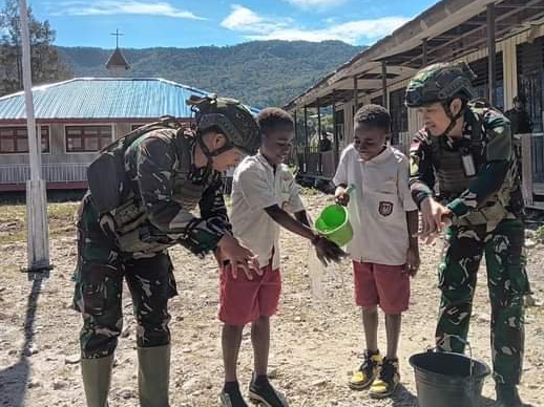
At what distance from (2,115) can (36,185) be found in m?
15.8

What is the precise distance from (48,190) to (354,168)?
66.8 ft

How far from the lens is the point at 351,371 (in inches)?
148

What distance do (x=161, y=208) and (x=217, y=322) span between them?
2.84 m

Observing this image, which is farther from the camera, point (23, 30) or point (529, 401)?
point (23, 30)

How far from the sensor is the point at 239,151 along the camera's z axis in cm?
253

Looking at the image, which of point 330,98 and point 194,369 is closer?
point 194,369

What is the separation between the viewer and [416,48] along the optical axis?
12370 millimetres

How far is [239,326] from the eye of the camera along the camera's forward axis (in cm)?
313

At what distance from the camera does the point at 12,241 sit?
10256 mm

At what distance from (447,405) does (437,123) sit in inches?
53.0

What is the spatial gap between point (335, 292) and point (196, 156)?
3562mm

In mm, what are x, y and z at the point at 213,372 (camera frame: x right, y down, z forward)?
(-371, 1075, 3814)

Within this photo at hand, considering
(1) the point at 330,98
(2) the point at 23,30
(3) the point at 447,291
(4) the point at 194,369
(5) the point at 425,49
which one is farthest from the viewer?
(1) the point at 330,98

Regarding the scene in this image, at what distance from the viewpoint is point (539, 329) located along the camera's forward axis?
444 centimetres

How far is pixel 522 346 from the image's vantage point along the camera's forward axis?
311 cm

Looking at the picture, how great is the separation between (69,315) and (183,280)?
1.59 m

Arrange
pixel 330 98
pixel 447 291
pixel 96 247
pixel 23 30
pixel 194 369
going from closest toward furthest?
pixel 96 247 → pixel 447 291 → pixel 194 369 → pixel 23 30 → pixel 330 98

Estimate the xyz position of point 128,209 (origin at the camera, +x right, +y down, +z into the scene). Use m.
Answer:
(-0.63, 0.02, 2.62)

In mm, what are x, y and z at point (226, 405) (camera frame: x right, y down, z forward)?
(-240, 1054, 3145)

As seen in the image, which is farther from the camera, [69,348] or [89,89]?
[89,89]

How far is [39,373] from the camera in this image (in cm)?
389

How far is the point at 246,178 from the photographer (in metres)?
3.00
